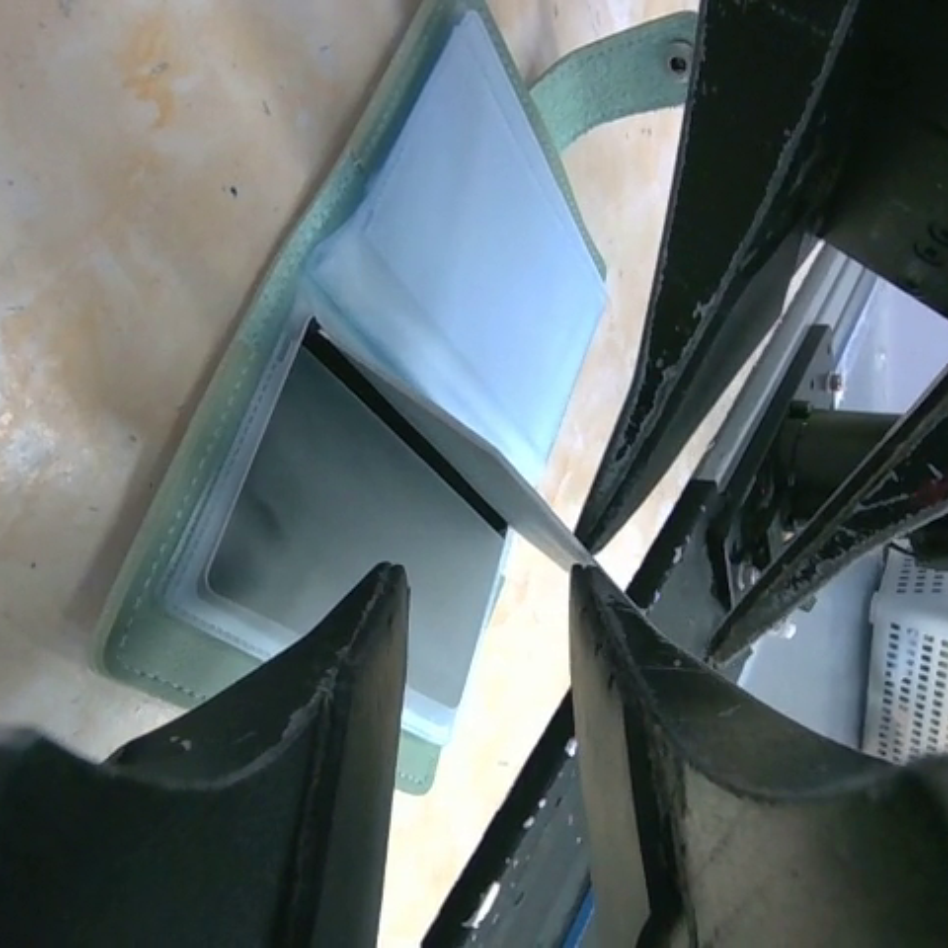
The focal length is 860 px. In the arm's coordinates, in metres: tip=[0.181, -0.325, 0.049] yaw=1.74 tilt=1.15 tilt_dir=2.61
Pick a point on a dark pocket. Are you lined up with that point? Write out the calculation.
Dark pocket: at (326, 504)
Going straight down, the gripper lands at: (317, 557)
Offset right in the picture ~ -0.007 m
Offset up in the picture ~ 0.012 m
Picture right, in the arm's axes = (cos(yaw), sin(yaw)) = (cos(1.74), sin(1.74)) = (-0.168, 0.986)
Picture up, in the arm's axes = (-sin(yaw), cos(yaw)) = (-0.986, -0.168)
Move = offset right * picture right + offset up * picture up = -0.007 * (-0.168, 0.986) + 0.012 * (-0.986, -0.168) = (-0.011, -0.009) m
Target = tip + move = (0.181, -0.325) + (-0.011, -0.009) = (0.170, -0.334) m
Length of the move = sqrt((-0.011)**2 + (-0.009)**2) = 0.014 m
Lined up (within 0.02 m)? 0.014 < 0.02, so yes
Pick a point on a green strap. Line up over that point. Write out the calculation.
Green strap: at (613, 60)
Going straight down, the gripper lands at: (317, 557)
Offset right in the picture ~ 0.079 m
Offset up in the picture ~ 0.115 m
Picture right, in the arm's axes = (cos(yaw), sin(yaw)) = (cos(1.74), sin(1.74)) = (-0.168, 0.986)
Picture up, in the arm's axes = (-sin(yaw), cos(yaw)) = (-0.986, -0.168)
Move = offset right * picture right + offset up * picture up = 0.079 * (-0.168, 0.986) + 0.115 * (-0.986, -0.168) = (-0.127, 0.059) m
Target = tip + move = (0.181, -0.325) + (-0.127, 0.059) = (0.054, -0.266) m
Length of the move = sqrt((-0.127)**2 + 0.059**2) = 0.140 m
Lined up before the move (within 0.02 m)? 0.140 >= 0.02, so no
